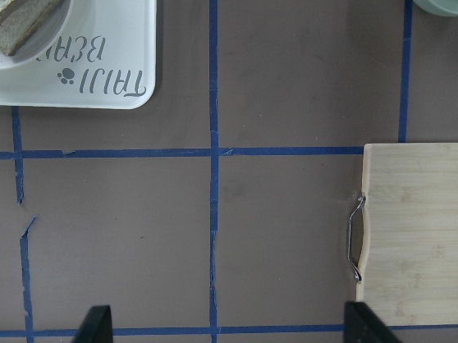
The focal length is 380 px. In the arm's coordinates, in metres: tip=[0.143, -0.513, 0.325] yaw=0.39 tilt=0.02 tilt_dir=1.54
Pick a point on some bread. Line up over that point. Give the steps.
Bread: pixel (25, 20)
Spot straight below the gripper: (204, 202)
Gap right in the image ~ -0.202 m
Gap up in the image ~ 0.217 m
Image right, in the arm's axes = (cos(yaw), sin(yaw)) = (cos(0.39), sin(0.39)) = (0.925, 0.380)
Image up, in the arm's axes = (-sin(yaw), cos(yaw)) = (-0.380, 0.925)
Move = gap right * image right + gap up * image up = -0.202 * (0.925, 0.380) + 0.217 * (-0.380, 0.925) = (-0.269, 0.124) m
Target = tip + move = (0.143, -0.513) + (-0.269, 0.124) = (-0.126, -0.389) m
Length of the move = sqrt((-0.269)**2 + 0.124**2) = 0.296 m
Lined up already (within 0.02 m)? 0.296 >= 0.02, so no
